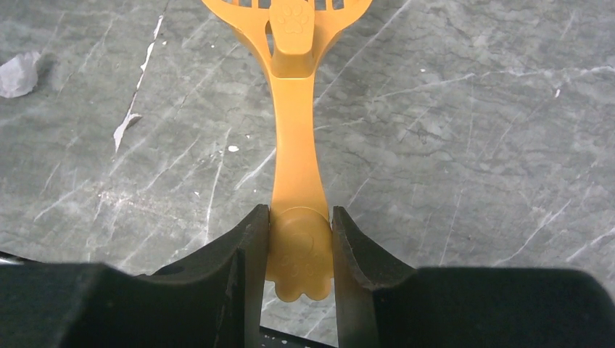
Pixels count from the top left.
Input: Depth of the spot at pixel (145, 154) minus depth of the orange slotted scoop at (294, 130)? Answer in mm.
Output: About 101 mm
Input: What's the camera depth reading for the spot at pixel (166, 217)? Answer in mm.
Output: About 251 mm
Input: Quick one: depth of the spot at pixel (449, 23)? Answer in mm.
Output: About 267 mm
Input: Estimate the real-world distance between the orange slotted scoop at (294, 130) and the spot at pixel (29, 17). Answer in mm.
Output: About 239 mm
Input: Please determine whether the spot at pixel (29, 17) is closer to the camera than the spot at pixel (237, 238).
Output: No
